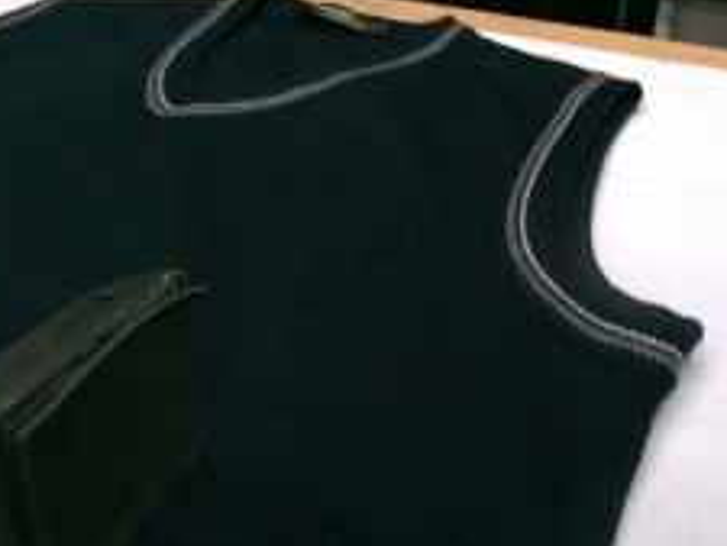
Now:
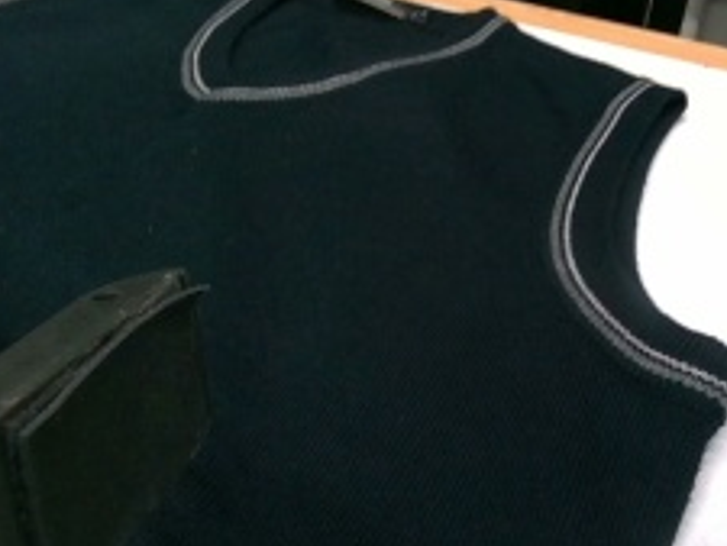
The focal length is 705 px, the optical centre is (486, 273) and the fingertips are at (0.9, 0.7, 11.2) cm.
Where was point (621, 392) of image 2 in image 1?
[573, 362]
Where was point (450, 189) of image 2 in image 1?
[409, 185]
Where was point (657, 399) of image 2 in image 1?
[607, 366]
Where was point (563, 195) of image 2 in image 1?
[520, 185]
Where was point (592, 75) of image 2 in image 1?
[549, 73]
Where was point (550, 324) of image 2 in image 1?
[505, 304]
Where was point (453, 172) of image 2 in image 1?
[412, 170]
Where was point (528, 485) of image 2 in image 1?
[481, 454]
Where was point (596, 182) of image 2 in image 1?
[551, 171]
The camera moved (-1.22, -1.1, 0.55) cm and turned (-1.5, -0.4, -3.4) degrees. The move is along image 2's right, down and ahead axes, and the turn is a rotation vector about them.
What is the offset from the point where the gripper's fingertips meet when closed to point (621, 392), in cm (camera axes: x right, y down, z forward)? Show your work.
Match in image 1: (573, 362)
Lens distortion: small
Without the rotation = (573, 362) rotated by (1.5, 0.4, 3.4) degrees = (573, 349)
Disparity in x = 573 - 621 = -48 px
Pixels from centre = 573 - 486 = 87 px
Depth = (focal length * move right - pixels from centre * move ahead) / disparity = (705 * (-1.22) - 87 * 0.55) / (-48) = (-860.1 - 47.85) / (-48) = -907.95 / (-48) = 18.9 cm
Right of the camera = (x - centre x) * depth / focal length = (621 - 486) * 18.9 / 705 = 3.6 cm
Down from the camera = (y - centre y) * depth / focal length = (392 - 273) * 18.9 / 705 = 3.2 cm
From the fingertips = (right, down, depth) - fingertips = (3.6, 3.2, 18.9) - (0.9, 0.7, 11.2) = (2.7, 2.5, 7.7) cm
Would closing now pinch that exact spot? no
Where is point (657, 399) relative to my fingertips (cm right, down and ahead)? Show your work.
Match in image 1: (607, 366)
Lens distortion: small
Without the rotation = (607, 366) rotated by (1.5, 0.4, 3.4) degrees = (606, 355)
Disparity in x = 606 - 657 = -51 px
Pixels from centre = 606 - 486 = 120 px
Depth = (focal length * move right - pixels from centre * move ahead) / disparity = (705 * (-1.22) - 120 * 0.55) / (-51) = (-860.1 - 66) / (-51) = -926.1 / (-51) = 18.2 cm
Right of the camera = (x - centre x) * depth / focal length = (657 - 486) * 18.2 / 705 = 4.4 cm
Down from the camera = (y - centre y) * depth / focal length = (399 - 273) * 18.2 / 705 = 3.3 cm
From the fingertips = (right, down, depth) - fingertips = (4.4, 3.3, 18.2) - (0.9, 0.7, 11.2) = (3.5, 2.6, 7.0) cm
Would closing now pinch that exact spot? no
